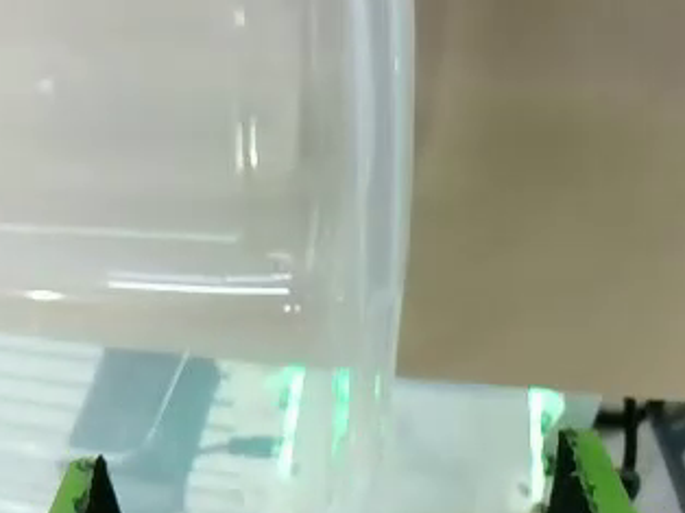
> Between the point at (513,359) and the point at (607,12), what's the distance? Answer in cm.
13 cm
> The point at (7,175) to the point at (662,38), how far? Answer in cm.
21 cm
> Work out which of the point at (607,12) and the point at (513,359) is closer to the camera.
the point at (607,12)
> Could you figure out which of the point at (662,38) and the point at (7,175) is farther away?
the point at (7,175)
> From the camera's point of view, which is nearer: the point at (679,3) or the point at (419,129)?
the point at (679,3)
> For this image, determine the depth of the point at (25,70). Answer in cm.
22 cm
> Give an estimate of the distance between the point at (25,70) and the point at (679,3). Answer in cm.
19 cm
